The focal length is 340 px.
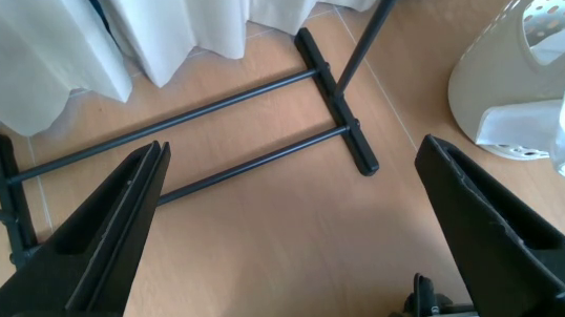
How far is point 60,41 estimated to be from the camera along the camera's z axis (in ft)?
1.917

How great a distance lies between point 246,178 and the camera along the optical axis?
0.775 meters

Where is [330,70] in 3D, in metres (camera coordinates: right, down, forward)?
(0.121, -0.224, 0.883)

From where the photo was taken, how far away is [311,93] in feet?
2.804

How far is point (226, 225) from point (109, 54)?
1.356 ft

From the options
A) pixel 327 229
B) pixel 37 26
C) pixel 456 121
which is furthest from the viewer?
pixel 456 121

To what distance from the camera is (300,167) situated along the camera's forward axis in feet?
2.612

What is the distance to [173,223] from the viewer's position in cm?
72.8

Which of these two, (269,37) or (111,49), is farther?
(269,37)

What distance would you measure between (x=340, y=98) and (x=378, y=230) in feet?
1.038

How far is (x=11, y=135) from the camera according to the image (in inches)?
29.04

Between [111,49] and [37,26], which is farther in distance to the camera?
[111,49]

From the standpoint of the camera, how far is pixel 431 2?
0.985m

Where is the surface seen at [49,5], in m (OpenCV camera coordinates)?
(-0.349, -0.230, 0.497)

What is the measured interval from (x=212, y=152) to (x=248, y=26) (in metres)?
0.350

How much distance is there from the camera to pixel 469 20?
3.206 ft

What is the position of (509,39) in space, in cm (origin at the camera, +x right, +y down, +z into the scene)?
(41.6, -21.8, 64.5)

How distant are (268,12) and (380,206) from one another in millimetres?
527

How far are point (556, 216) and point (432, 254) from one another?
0.328m

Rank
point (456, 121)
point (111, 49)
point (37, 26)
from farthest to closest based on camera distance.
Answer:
point (456, 121)
point (111, 49)
point (37, 26)

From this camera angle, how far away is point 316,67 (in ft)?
2.797

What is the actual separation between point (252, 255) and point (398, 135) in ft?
1.477

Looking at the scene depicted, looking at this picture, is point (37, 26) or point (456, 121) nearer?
point (37, 26)
